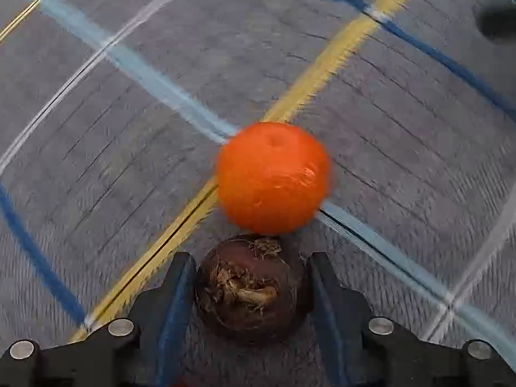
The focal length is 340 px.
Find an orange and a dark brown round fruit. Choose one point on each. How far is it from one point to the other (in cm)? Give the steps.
Orange: pixel (273, 177), depth ~ 10.6 cm
Dark brown round fruit: pixel (254, 298), depth ~ 10.0 cm
Offset in the image plane ~ 3.7 cm
Depth offset = 10.6 - 10.0 = 0.6 cm
Total distance = sqrt(offset in the image plane**2 + depth offset**2) = sqrt(3.7**2 + 0.6**2) = 3.7 cm
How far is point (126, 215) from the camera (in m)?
0.14
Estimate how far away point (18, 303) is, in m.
0.13
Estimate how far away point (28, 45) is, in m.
0.19
